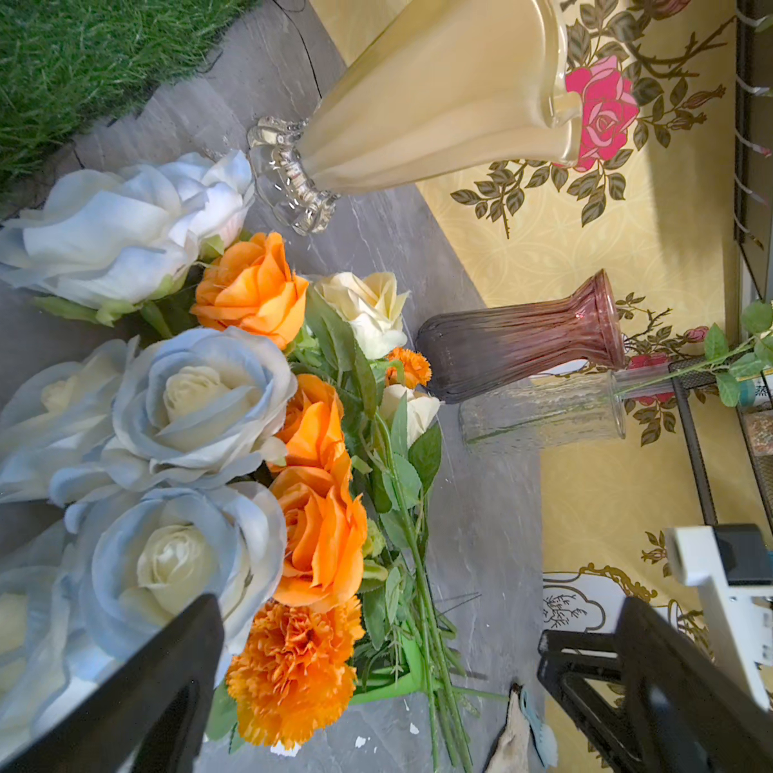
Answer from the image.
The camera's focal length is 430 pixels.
**Question:** When packing items in order from the camera's right side to its left side, would the gripper be packed after the marigold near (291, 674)?
**Answer:** no

**Question:** A curtain drawn sideways across the camera's view hides the marigold sooner than the purple vase near (489, 347). Was it drawn from the left or right?
**Answer:** left

**Question:** If this were one lens of a stereo pair, which would show the larger disparity between left and right images: the purple vase near (489, 347) or the cream-amber vase near (450, 98)?
**Answer:** the cream-amber vase

**Question:** Sorting objects by depth in ascending order, with depth measured from the camera, which comes last, the purple vase near (489, 347) or the cream-amber vase near (450, 98)?
**Answer:** the purple vase

**Question:** Trimming the image upward from its lower edge, which of the purple vase near (489, 347) or the marigold is the last to be trimmed off?
**Answer:** the purple vase

